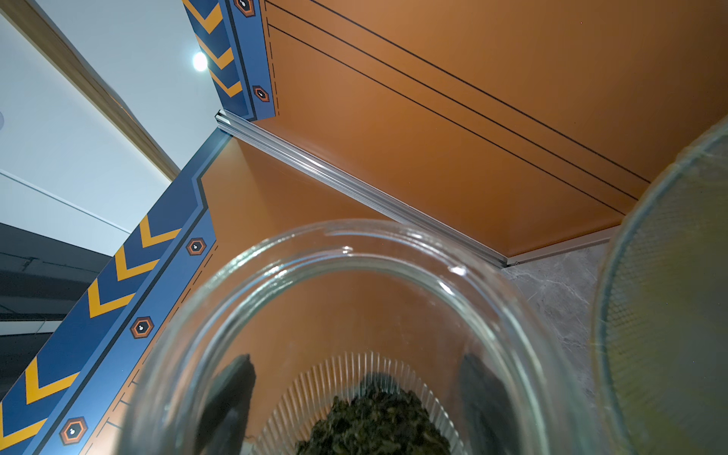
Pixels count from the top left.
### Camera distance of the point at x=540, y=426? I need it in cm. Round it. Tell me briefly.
I'd estimate 6 centimetres.

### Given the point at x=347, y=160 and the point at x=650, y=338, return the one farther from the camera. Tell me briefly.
The farther one is the point at x=347, y=160.

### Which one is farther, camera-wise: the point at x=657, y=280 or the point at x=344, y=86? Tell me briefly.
I think the point at x=344, y=86.

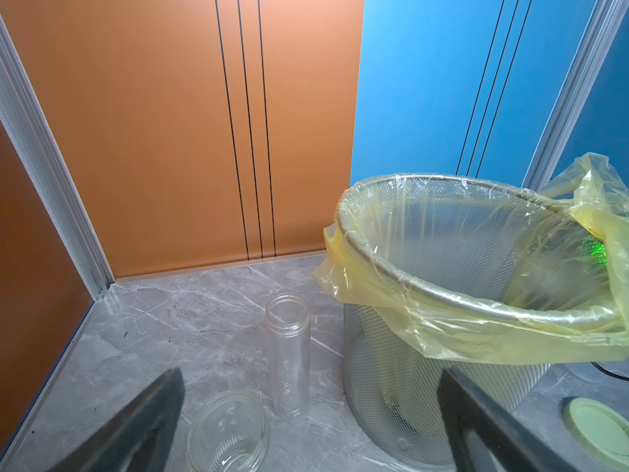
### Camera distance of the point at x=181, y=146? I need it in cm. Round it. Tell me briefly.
I'd estimate 54 centimetres.

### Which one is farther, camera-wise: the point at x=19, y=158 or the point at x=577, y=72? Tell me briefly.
I think the point at x=577, y=72.

